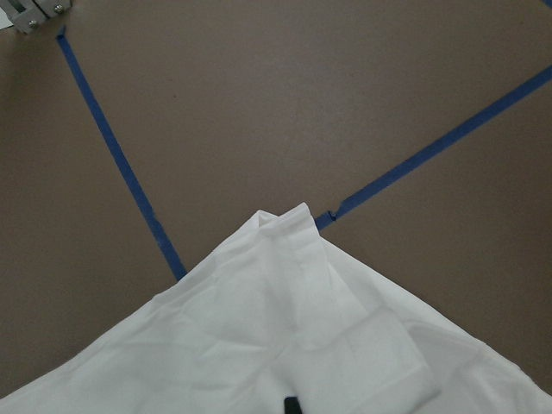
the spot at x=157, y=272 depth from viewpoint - 12.7 in.
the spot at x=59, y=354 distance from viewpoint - 12.3 in.
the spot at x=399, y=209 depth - 12.0 in.
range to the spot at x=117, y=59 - 16.4 in.
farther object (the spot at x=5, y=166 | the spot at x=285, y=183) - The spot at x=5, y=166.
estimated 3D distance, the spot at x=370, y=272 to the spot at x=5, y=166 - 14.3 in.
